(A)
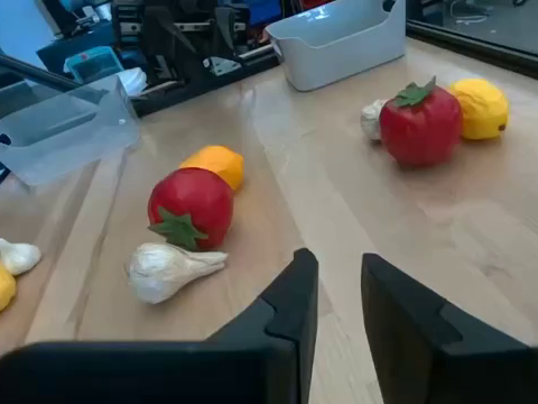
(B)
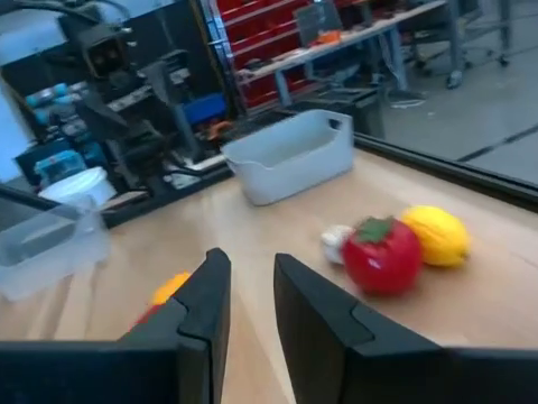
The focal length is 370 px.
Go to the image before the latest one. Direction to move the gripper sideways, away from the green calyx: right.
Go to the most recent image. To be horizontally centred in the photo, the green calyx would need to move left.
